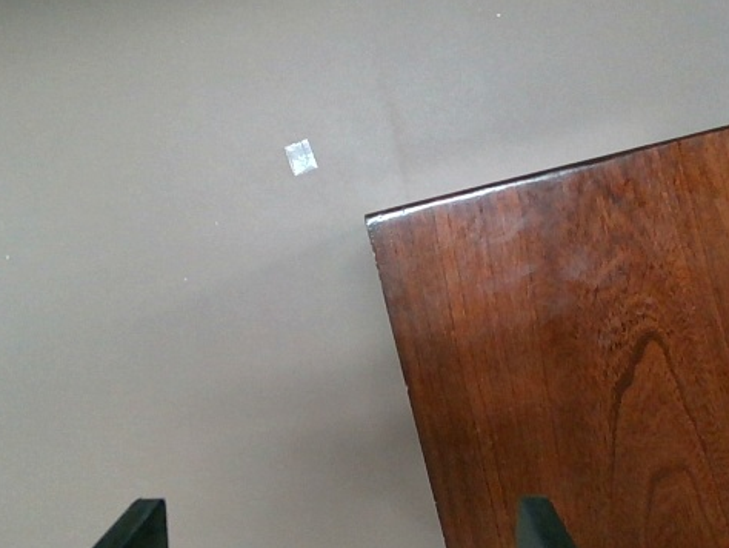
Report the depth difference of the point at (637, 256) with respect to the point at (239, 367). -0.237m.
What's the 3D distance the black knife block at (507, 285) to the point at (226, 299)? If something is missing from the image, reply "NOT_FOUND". NOT_FOUND
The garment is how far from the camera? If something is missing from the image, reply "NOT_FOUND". NOT_FOUND
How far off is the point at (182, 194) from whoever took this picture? 0.593m.
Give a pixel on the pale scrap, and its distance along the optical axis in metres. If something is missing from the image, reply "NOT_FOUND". (300, 156), 0.583m
